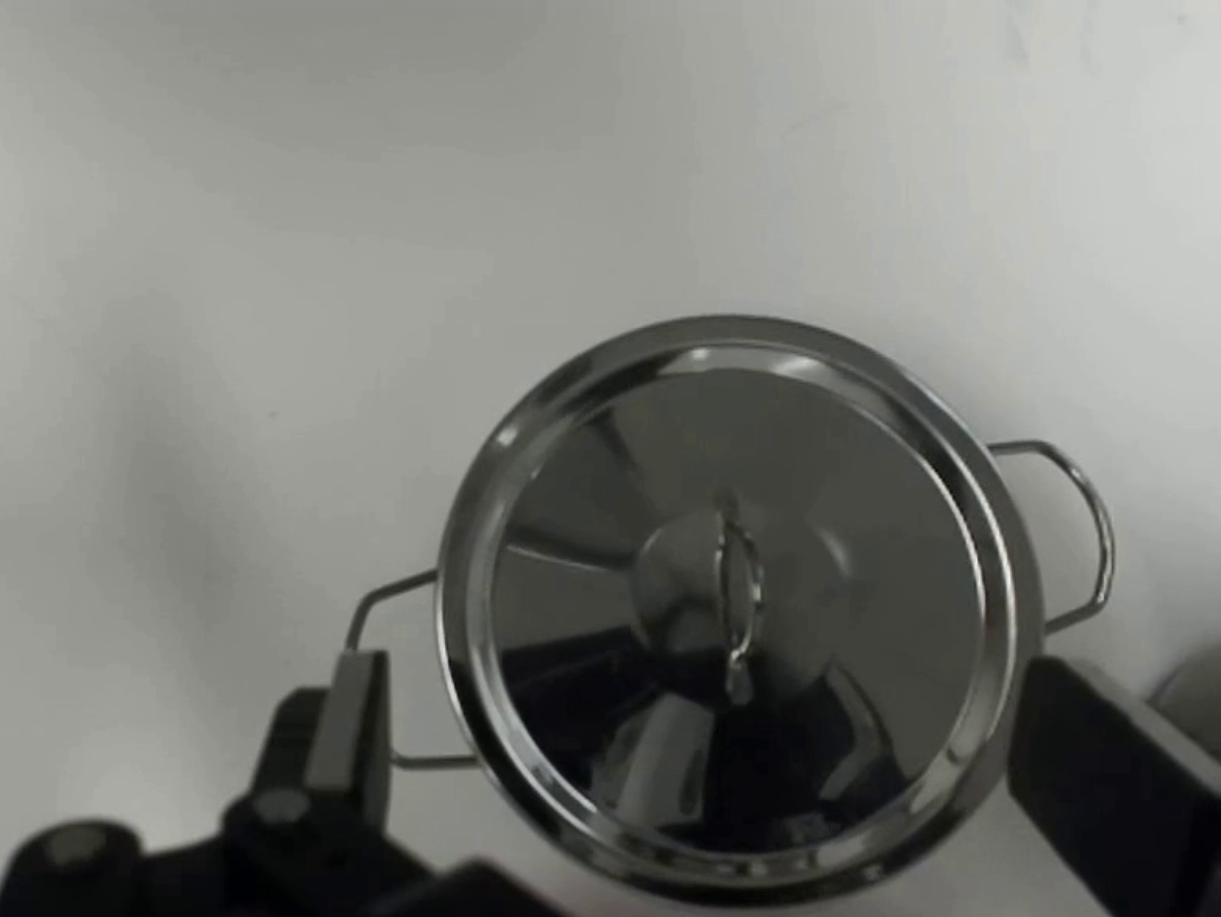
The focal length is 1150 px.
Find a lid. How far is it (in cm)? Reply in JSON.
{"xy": [740, 627], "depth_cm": 19.1}
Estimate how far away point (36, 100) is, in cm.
27.7
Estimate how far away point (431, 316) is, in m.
0.268
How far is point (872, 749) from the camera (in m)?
0.186
